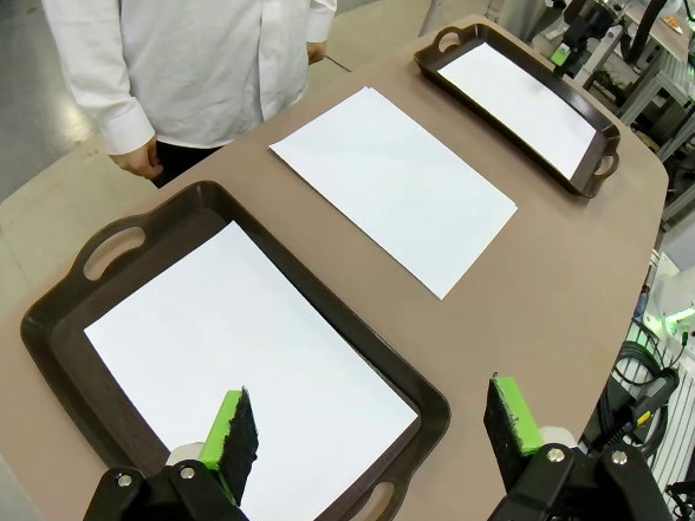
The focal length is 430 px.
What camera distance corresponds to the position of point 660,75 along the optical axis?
1.54 metres

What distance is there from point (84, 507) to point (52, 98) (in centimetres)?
192.2

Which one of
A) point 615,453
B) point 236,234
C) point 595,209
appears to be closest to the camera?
point 615,453

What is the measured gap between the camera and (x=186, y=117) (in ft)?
2.01

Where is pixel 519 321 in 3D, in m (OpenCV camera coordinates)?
(0.219, 0.078, 0.512)

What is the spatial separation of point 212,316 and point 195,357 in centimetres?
4.8

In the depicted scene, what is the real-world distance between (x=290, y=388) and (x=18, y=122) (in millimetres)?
1914

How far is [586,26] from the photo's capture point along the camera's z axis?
0.61 m

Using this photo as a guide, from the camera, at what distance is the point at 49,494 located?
1.005 feet

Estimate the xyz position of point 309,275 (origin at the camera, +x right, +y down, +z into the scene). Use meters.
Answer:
(-0.041, 0.016, 0.450)

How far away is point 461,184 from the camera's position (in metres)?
0.59

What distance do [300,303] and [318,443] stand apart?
0.15 meters

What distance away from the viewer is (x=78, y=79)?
0.44 metres

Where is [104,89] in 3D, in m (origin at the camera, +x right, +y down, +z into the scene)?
(-0.322, -0.227, 0.472)

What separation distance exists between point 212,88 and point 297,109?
0.14 m

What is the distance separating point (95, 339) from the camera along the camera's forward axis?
0.39m

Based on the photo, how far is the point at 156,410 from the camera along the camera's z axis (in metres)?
0.37

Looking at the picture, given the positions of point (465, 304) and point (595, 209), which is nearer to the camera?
point (465, 304)

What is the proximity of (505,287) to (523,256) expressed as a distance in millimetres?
62

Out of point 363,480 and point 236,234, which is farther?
point 236,234

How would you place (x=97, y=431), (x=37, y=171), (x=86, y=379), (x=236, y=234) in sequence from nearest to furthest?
(x=97, y=431) < (x=86, y=379) < (x=236, y=234) < (x=37, y=171)

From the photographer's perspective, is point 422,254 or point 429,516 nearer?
point 429,516

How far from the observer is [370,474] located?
1.284 feet
